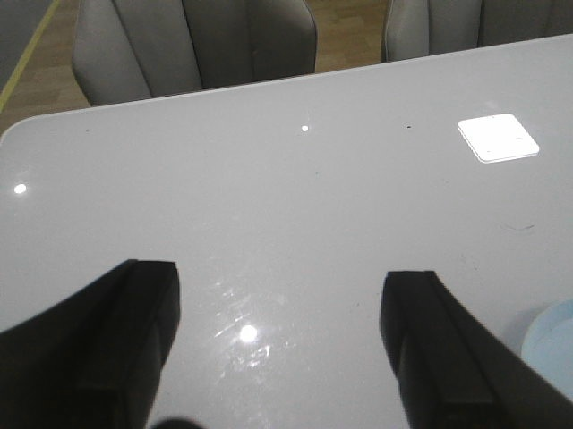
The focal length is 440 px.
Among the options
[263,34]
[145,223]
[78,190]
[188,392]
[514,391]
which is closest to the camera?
[514,391]

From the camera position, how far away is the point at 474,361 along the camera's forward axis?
0.078 m

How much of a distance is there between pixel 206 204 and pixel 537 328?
388mm

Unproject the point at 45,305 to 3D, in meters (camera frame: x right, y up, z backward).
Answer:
(-0.263, -0.120, -0.481)

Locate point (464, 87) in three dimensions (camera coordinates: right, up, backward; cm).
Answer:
(28.0, 17.0, -69.9)

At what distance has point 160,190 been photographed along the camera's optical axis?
59.2 centimetres

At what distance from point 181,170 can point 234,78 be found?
0.459m

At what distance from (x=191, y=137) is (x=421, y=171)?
33.9 centimetres

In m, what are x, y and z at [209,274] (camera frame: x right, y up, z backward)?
(-0.088, -0.090, -0.492)

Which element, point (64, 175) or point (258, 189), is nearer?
point (258, 189)

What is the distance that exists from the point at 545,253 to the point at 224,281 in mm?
348

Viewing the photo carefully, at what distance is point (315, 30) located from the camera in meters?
0.895

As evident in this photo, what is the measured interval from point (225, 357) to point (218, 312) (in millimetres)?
50

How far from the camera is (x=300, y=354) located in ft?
1.377

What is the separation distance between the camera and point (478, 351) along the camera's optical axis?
8.1 centimetres

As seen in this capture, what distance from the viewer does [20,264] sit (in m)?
0.525

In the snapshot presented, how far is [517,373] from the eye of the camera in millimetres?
75

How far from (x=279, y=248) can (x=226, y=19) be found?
62.1 centimetres

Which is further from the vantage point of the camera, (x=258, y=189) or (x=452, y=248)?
(x=258, y=189)

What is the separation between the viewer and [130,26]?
0.896m

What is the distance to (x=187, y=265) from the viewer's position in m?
0.502

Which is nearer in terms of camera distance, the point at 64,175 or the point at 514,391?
the point at 514,391

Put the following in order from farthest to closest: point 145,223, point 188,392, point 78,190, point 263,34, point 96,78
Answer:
1. point 263,34
2. point 96,78
3. point 78,190
4. point 145,223
5. point 188,392
